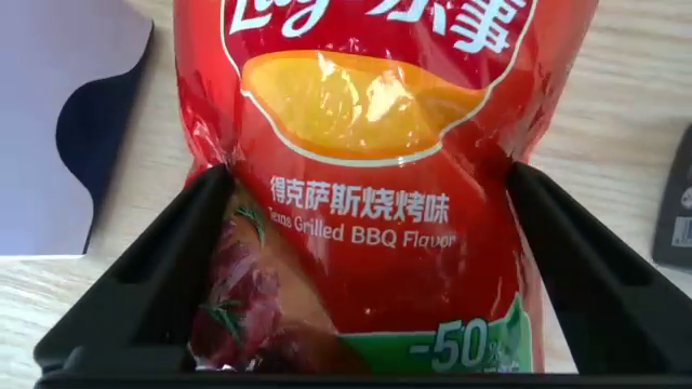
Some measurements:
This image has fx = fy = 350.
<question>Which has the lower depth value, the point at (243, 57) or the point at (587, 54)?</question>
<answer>the point at (243, 57)</answer>
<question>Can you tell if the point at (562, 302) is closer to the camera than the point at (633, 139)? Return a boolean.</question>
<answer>true</answer>
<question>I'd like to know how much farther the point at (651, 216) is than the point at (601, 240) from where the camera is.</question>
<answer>7.5 cm</answer>
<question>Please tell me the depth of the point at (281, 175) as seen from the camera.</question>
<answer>8.7 cm</answer>
